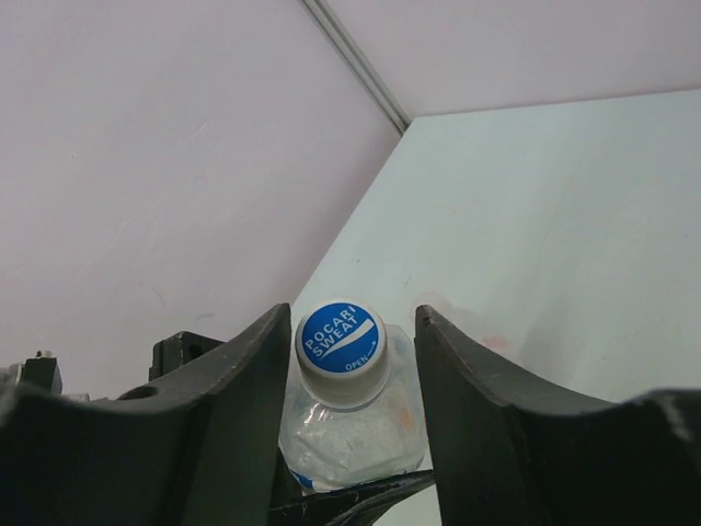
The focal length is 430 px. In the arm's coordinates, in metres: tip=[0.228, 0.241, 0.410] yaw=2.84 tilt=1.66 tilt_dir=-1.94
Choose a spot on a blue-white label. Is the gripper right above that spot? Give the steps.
Blue-white label: at (342, 333)
Where the gripper would land: (360, 321)
Gap right in the image: about -0.008 m
Gap up in the image: about -0.002 m
Image right, in the arm's axes = (cos(yaw), sin(yaw)) = (cos(2.84), sin(2.84)) = (-0.955, 0.297)
Image up, in the arm's axes = (-sin(yaw), cos(yaw)) = (-0.297, -0.955)
Move = gap right * image right + gap up * image up = -0.008 * (-0.955, 0.297) + (-0.002) * (-0.297, -0.955) = (0.008, 0.000) m
Goal = tip + move = (0.228, 0.241) + (0.008, 0.000) = (0.236, 0.241) m
Length of the move = sqrt(0.008^2 + 0.000^2) = 0.008 m
Lined up (within 0.02 m)? 0.008 < 0.02, so yes
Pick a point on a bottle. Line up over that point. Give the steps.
Bottle: at (354, 424)
Where the gripper would land: (360, 321)
Gap right in the image: about -0.035 m
Gap up in the image: about -0.012 m
Image right, in the arm's axes = (cos(yaw), sin(yaw)) = (cos(2.84), sin(2.84)) = (-0.955, 0.297)
Image up, in the arm's axes = (-sin(yaw), cos(yaw)) = (-0.297, -0.955)
Move = gap right * image right + gap up * image up = -0.035 * (-0.955, 0.297) + (-0.012) * (-0.297, -0.955) = (0.037, 0.001) m
Goal = tip + move = (0.228, 0.241) + (0.037, 0.001) = (0.265, 0.242) m
Length of the move = sqrt(0.037^2 + 0.001^2) = 0.037 m
Already lined up (within 0.02 m)? 0.037 >= 0.02, so no
